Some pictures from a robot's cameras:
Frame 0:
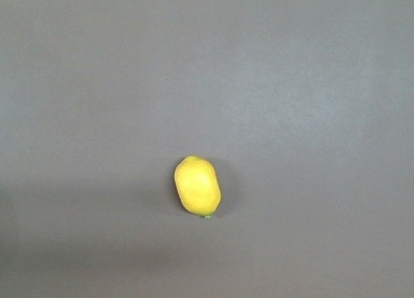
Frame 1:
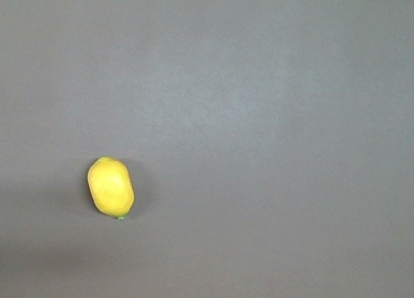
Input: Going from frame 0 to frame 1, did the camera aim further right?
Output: yes
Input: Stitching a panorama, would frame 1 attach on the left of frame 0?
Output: no
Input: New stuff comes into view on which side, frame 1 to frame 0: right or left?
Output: left
